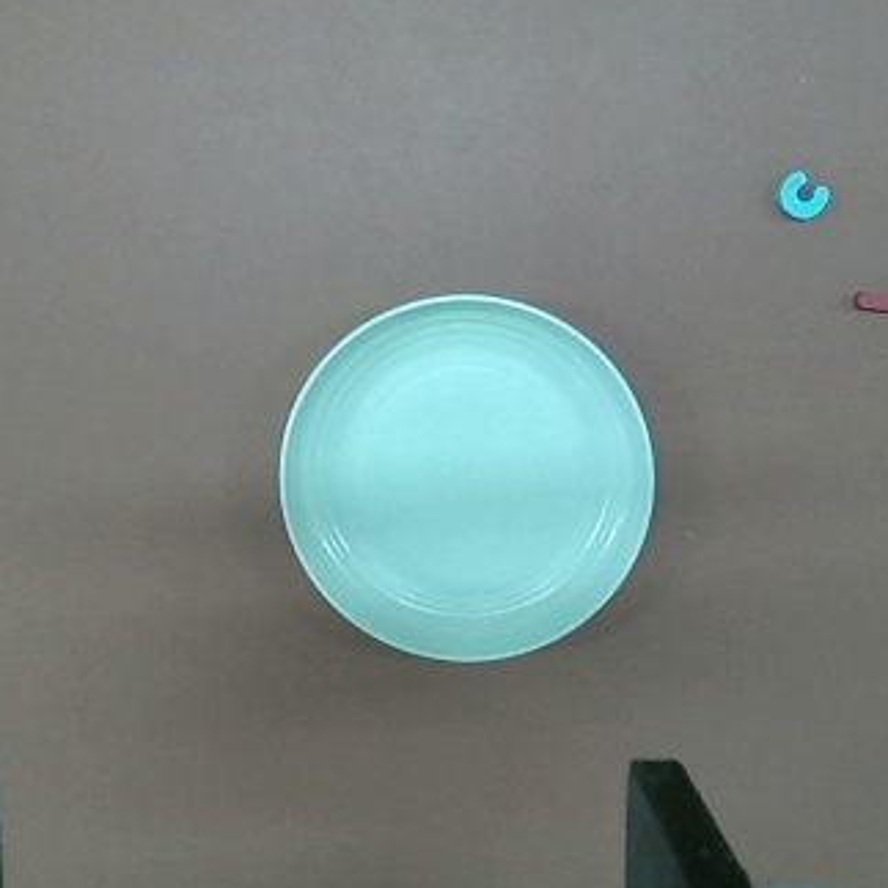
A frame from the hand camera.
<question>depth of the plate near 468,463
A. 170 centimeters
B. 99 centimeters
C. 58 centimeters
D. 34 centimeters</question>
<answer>C</answer>
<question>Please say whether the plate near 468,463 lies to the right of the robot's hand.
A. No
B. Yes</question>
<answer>B</answer>
